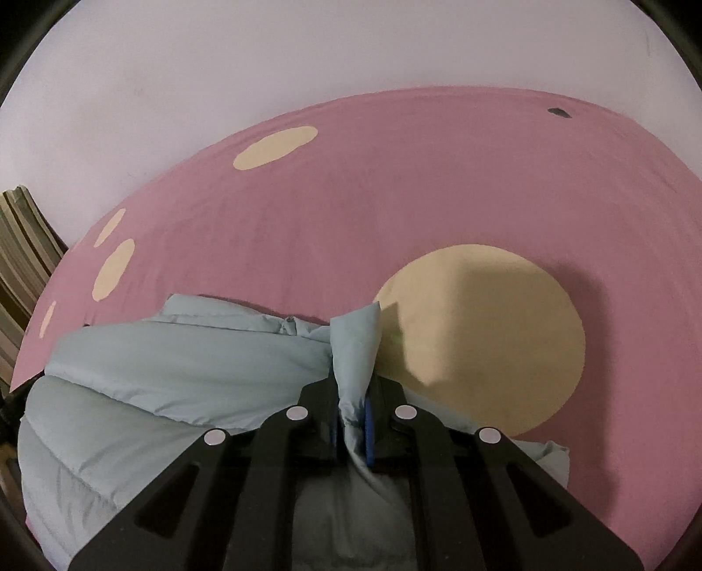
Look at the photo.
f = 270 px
line length the jacket @ (175,360) to the surface at (365,210) (millimetres)	152
the jacket @ (175,360)-the surface at (285,167) closer to camera	jacket @ (175,360)
which farther the surface at (404,138) or the surface at (331,74)	surface at (331,74)
the surface at (222,123) depth beyond the surface at (463,248) (millimetres)	262
sensor-to-surface at (365,210) distance (millimetres)	167
